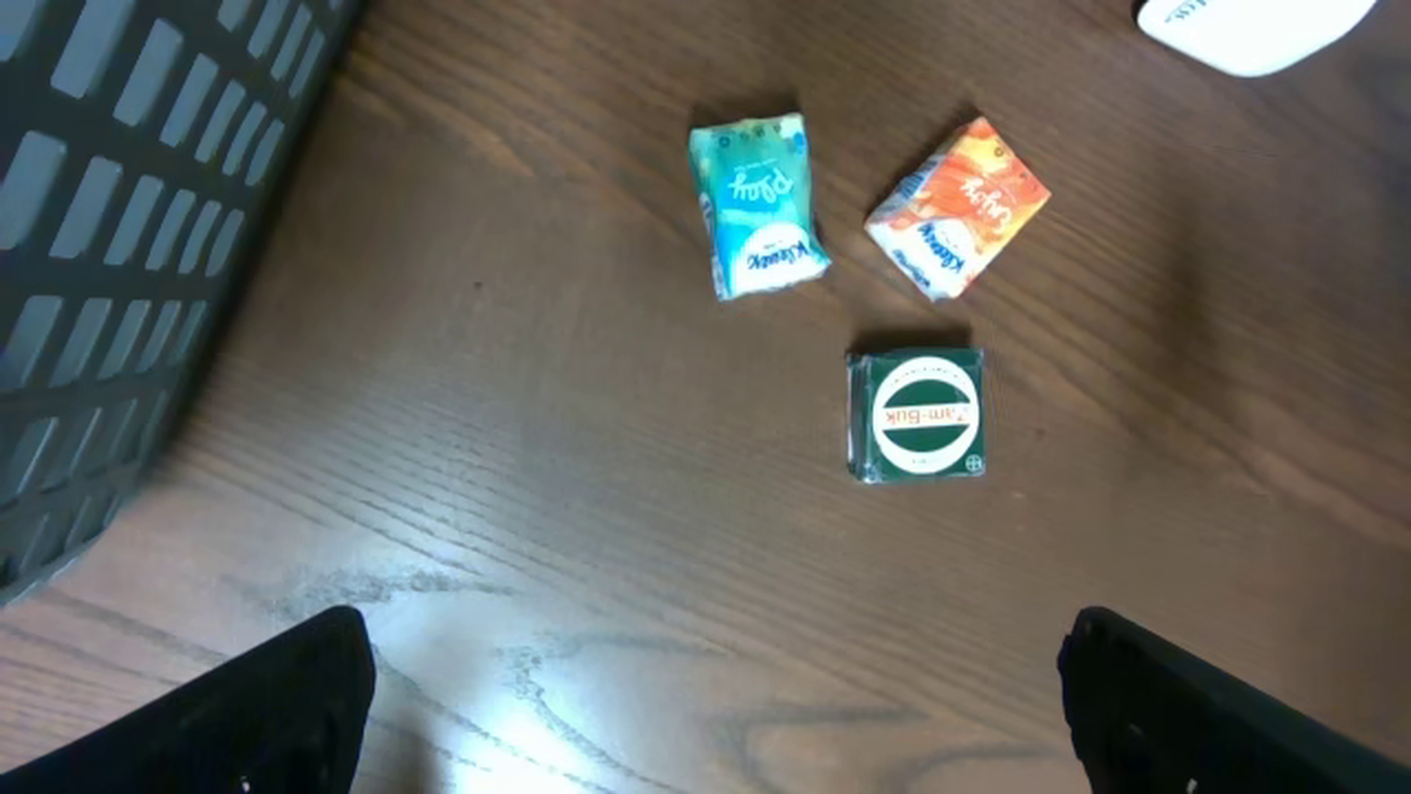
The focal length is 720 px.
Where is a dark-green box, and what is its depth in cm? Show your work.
Location: (913, 387)
Edges: (850, 416), (983, 413)
Size in the image = √((983 − 850)² + (416 − 413)²) = 133 px
Actual size ≈ 6.5 cm
Depth = focal length × actual size / size in the image = 720 × 6.5 / 133 = 35.2 cm
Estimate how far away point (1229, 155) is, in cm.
39.4
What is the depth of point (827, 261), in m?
0.326
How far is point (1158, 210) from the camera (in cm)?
38.8
